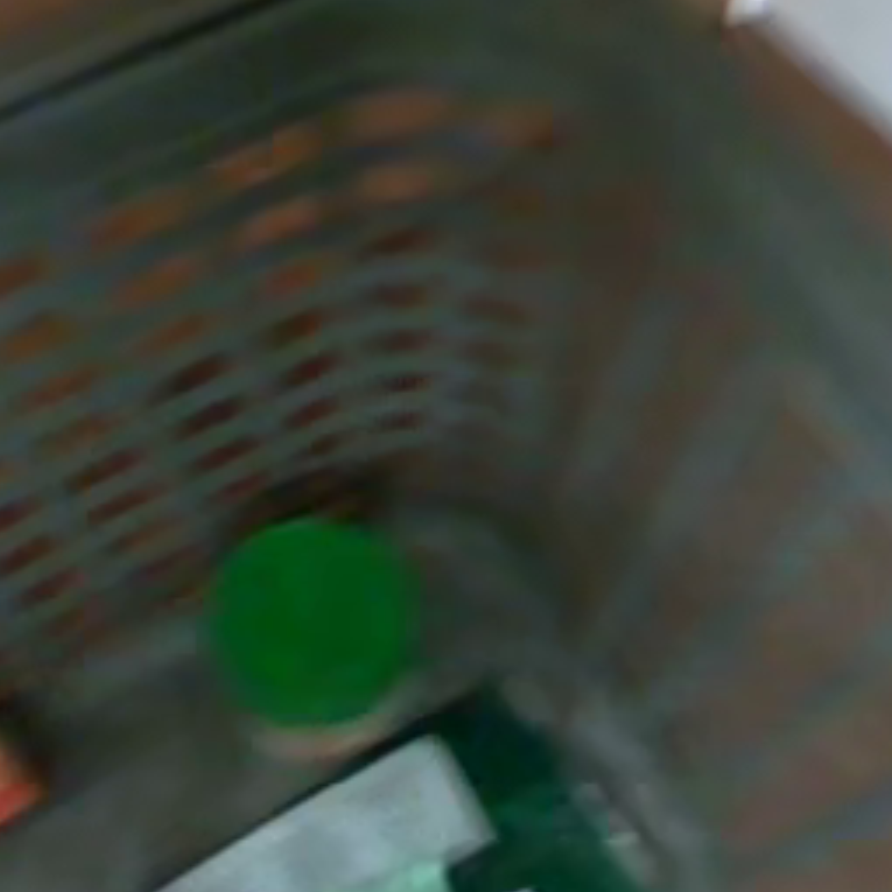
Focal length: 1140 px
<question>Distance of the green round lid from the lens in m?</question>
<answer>Roughly 0.389 m.</answer>
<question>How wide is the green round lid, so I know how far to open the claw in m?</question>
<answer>Roughly 0.070 m.</answer>
